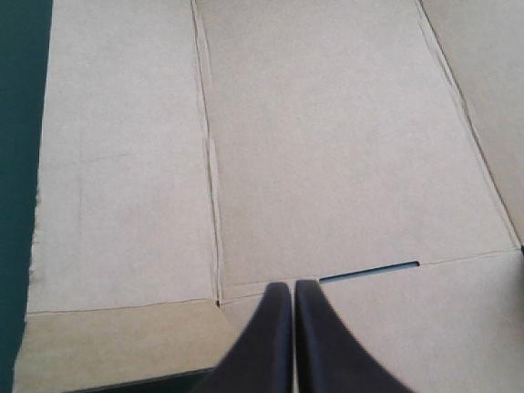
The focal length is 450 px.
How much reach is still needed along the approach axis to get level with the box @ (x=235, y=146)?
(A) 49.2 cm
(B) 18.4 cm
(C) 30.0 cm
(B) 18.4 cm
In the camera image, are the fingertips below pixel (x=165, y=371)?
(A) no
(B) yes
(A) no
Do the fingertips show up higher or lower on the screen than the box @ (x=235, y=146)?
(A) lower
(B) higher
(A) lower
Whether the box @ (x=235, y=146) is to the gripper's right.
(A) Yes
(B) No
(B) No
